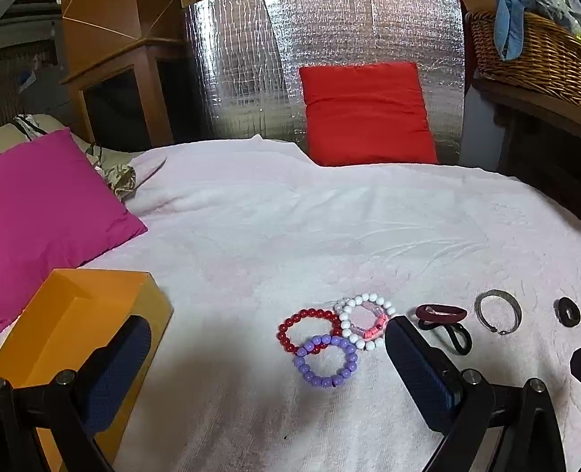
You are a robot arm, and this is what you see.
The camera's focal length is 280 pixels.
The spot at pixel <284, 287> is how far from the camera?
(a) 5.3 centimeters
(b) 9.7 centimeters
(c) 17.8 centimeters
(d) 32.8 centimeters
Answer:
d
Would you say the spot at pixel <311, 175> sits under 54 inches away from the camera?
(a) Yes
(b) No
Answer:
a
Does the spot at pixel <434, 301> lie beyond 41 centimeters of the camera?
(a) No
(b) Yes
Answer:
a
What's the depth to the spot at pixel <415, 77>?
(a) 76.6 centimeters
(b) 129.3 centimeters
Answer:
a
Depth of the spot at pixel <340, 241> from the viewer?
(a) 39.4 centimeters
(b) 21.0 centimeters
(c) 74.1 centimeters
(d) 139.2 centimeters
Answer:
a
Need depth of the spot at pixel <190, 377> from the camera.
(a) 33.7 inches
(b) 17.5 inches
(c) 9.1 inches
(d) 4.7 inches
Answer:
c
